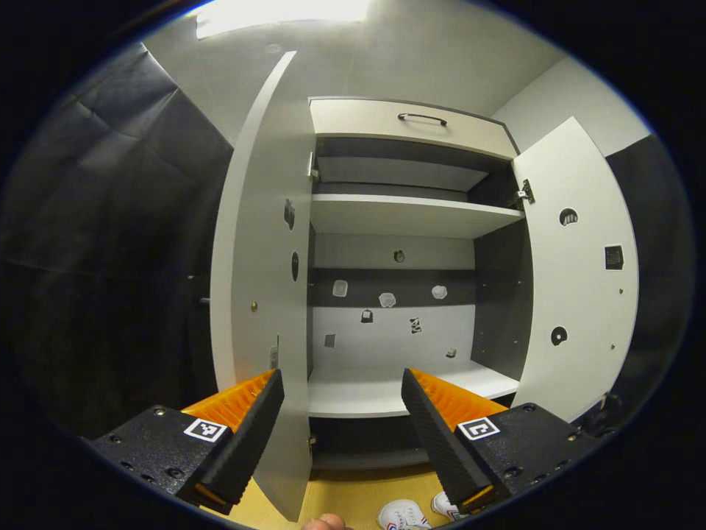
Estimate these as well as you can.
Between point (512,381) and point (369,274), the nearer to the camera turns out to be point (512,381).
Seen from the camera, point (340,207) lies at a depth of 44.4 cm.
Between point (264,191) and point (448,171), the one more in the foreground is point (264,191).
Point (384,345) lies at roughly 63.2 cm from the camera.
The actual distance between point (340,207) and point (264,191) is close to 29.5 cm.
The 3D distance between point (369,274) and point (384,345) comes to 23.5 cm.
